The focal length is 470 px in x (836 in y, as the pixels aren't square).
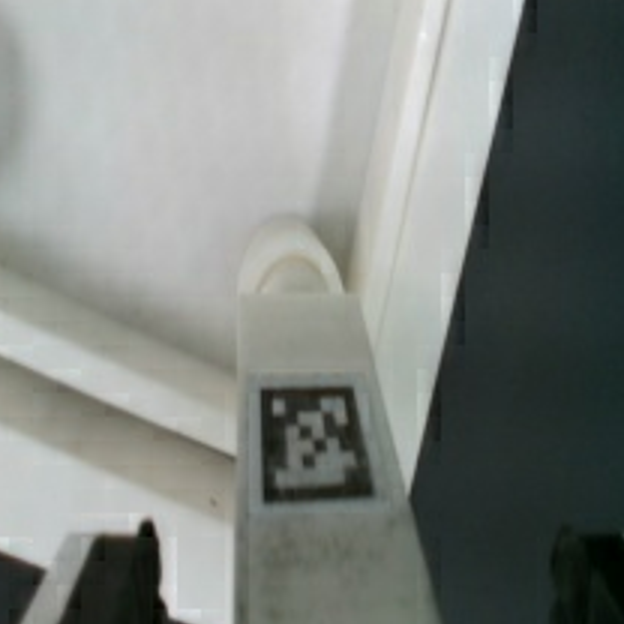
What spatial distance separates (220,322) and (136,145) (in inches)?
1.58

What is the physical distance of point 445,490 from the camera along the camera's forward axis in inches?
7.28

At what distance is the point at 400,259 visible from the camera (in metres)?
0.14

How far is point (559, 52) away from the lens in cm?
16.8

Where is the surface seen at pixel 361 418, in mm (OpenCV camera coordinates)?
(10, 12, 94)

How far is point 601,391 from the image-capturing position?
0.624 ft

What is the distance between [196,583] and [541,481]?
137 millimetres

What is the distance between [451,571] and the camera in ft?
0.62

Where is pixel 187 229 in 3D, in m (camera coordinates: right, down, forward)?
(-0.040, -0.015, 0.153)

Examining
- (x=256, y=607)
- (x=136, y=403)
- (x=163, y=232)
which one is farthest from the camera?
(x=163, y=232)

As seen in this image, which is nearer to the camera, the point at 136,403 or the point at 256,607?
the point at 256,607

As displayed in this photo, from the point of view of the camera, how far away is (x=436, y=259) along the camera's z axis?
5.56 inches

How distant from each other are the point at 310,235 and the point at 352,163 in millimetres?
23

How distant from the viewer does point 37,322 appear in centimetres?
13.0

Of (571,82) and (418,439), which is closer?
(418,439)

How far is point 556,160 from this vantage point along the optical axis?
0.17 m

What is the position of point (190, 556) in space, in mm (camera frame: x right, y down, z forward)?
(-36, 40, 140)

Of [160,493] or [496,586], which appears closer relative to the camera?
[160,493]

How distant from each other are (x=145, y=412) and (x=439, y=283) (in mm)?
88

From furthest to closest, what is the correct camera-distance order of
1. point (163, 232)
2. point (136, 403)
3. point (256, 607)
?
point (163, 232) > point (136, 403) > point (256, 607)

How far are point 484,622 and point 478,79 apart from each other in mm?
128

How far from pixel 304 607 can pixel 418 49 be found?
9.6 centimetres

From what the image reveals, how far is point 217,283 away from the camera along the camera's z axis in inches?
6.18
